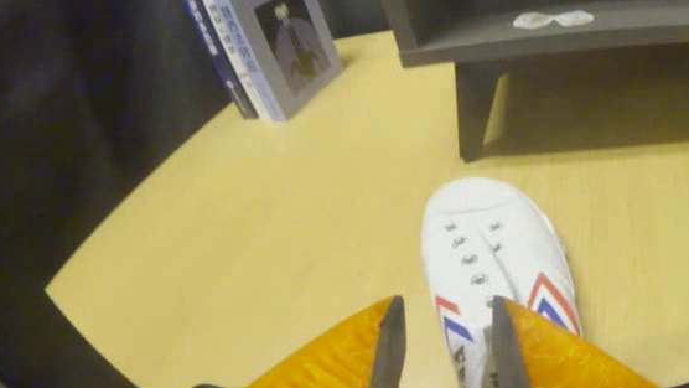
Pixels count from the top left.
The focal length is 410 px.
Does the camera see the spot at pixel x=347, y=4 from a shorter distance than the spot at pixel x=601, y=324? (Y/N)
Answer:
N.
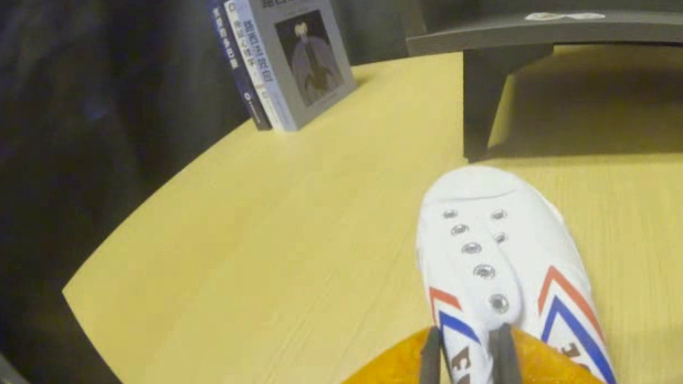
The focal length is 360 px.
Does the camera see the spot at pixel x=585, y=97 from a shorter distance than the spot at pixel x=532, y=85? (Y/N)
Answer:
Y.
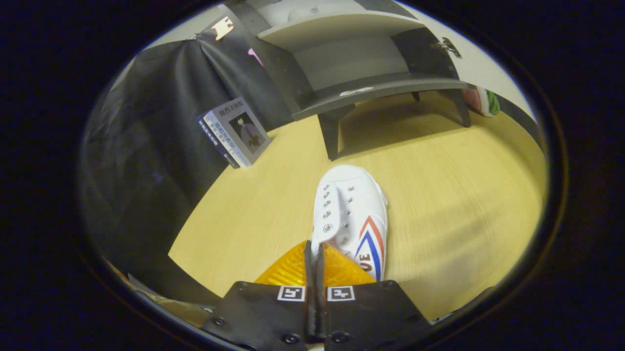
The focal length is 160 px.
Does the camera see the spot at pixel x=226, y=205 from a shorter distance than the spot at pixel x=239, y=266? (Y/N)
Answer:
N.
